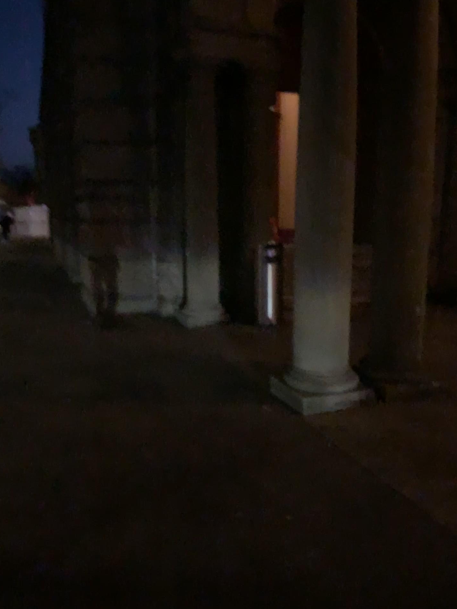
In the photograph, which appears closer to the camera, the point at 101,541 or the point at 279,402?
the point at 101,541

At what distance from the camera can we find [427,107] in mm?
3654

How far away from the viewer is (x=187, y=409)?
12.3ft

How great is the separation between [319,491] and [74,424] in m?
1.74

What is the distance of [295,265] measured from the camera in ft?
12.2

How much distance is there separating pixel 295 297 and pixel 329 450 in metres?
1.15

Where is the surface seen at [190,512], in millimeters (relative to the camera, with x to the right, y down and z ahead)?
(-184, 997, 2475)

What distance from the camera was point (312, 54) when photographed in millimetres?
3419

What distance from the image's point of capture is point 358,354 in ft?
13.3

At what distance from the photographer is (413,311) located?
3.91 meters

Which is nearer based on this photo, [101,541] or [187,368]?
[101,541]

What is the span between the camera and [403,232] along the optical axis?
386cm

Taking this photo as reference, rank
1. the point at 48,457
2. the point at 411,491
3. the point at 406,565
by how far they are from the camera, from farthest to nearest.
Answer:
the point at 48,457
the point at 411,491
the point at 406,565

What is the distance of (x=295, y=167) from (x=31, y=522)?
8.79ft

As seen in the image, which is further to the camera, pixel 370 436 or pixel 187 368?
pixel 187 368

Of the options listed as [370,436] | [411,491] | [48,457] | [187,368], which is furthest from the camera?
[187,368]

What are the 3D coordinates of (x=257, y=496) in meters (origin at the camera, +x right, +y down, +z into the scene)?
(0.15, 0.97, 2.61)

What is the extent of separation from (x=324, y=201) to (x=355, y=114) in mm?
654

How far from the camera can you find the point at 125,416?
3619 mm

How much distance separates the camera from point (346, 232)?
3.59m

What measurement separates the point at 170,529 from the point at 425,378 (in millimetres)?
2467

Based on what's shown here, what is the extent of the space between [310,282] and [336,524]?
5.81ft

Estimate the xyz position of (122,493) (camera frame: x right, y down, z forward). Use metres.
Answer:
(-0.54, 0.97, 2.65)
